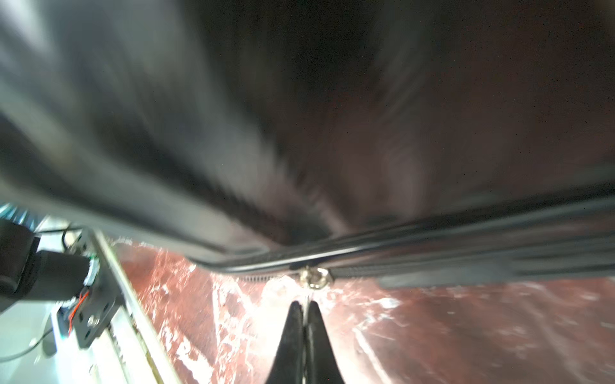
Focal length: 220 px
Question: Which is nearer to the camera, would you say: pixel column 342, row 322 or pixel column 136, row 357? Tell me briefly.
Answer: It looks like pixel column 342, row 322 is nearer.

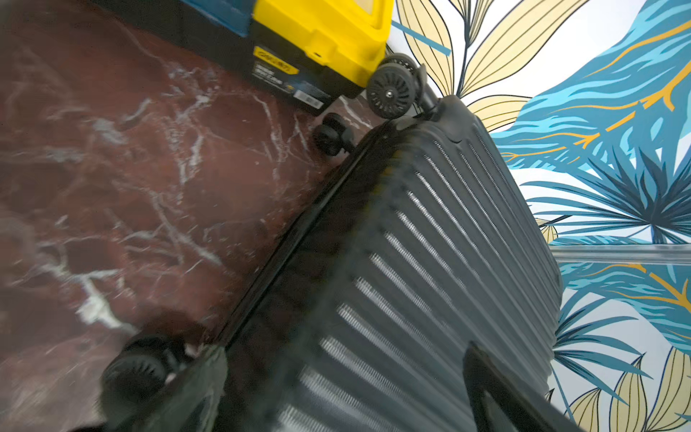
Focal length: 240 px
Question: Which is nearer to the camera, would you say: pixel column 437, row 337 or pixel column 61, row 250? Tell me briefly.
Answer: It looks like pixel column 437, row 337 is nearer.

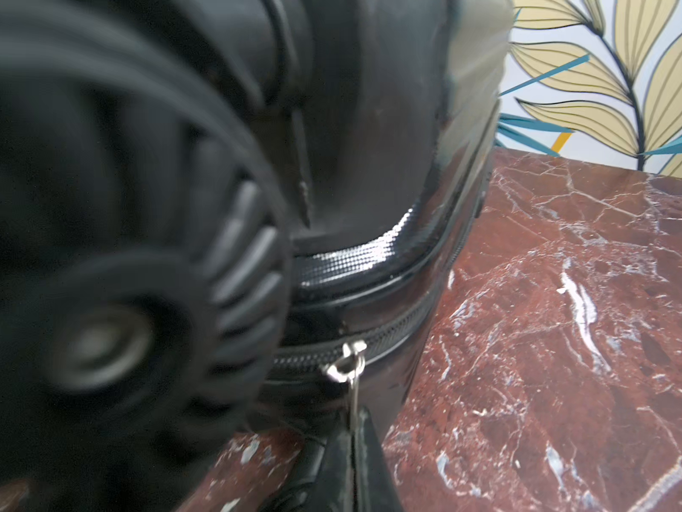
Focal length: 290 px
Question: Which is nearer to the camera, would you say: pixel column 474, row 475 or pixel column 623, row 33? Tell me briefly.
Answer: It looks like pixel column 474, row 475 is nearer.

